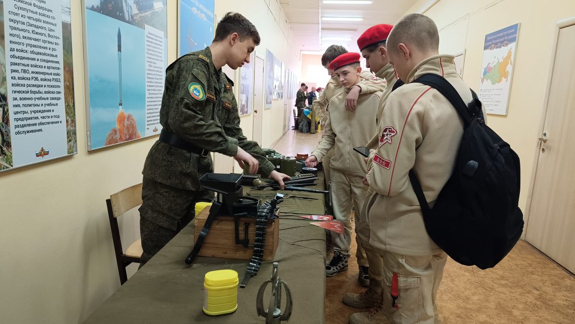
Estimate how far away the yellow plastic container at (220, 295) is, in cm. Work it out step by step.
Edge pixels: (220, 269), (220, 315)
Actual size ≈ 11.0 cm
Size in the image = 315 - 269 = 46 px
Focal length ≈ 370 px
Distance = focal length · actual size / size in the image = 370 · 11.0 / 46 = 88.5 cm
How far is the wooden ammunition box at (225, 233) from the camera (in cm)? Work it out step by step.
Edge pixels: (193, 233), (279, 238)
Actual size ≈ 27.7 cm
Size in the image = √((279 - 193)² + (238 - 233)²) = 86 px
Distance = focal length · actual size / size in the image = 370 · 27.7 / 86 = 119.2 cm
